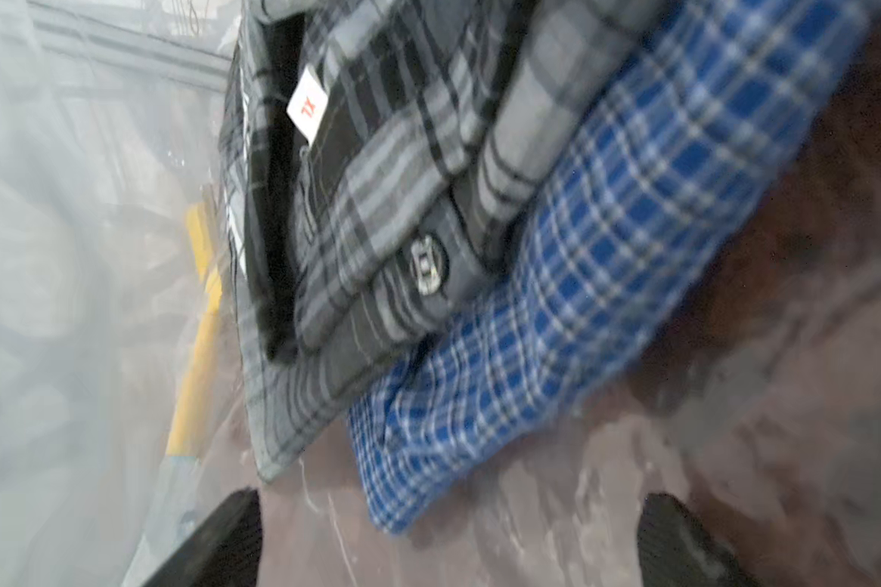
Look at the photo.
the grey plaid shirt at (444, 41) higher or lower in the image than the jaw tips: Higher.
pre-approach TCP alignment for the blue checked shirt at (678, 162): Right by 2.8cm / up by 6.6cm.
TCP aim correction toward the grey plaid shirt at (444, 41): Left by 0.2cm / up by 7.2cm.
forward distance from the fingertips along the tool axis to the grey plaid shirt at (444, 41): 4.9cm.
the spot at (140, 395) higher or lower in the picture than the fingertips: Higher.
